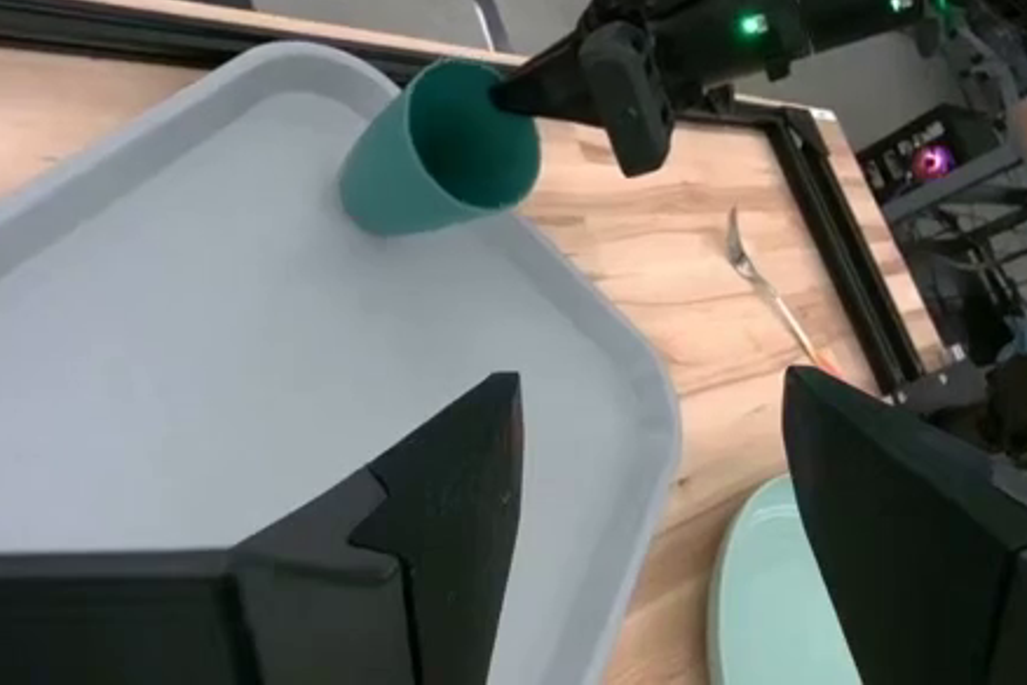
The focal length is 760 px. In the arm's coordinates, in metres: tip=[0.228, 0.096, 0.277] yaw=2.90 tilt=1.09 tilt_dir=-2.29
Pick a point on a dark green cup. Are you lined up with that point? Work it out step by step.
Dark green cup: pixel (416, 193)
Going straight down, the gripper lands at: (120, 617)
Offset right in the image ≈ 0.061 m
Offset up in the image ≈ 0.193 m
Image right, in the arm's axes = (cos(yaw), sin(yaw)) = (cos(2.90), sin(2.90)) = (-0.971, 0.239)
Image up, in the arm's axes = (-sin(yaw), cos(yaw)) = (-0.239, -0.971)
Move = offset right × image right + offset up × image up = 0.061 × (-0.971, 0.239) + 0.193 × (-0.239, -0.971) = (-0.105, -0.173) m
Goal = tip + move = (0.228, 0.096) + (-0.105, -0.173) = (0.123, -0.077) m
Distance to move = √((-0.105)² + (-0.173)²) = 0.202 m
Lined up (within 0.02 m)? 0.202 ≥ 0.02, so no
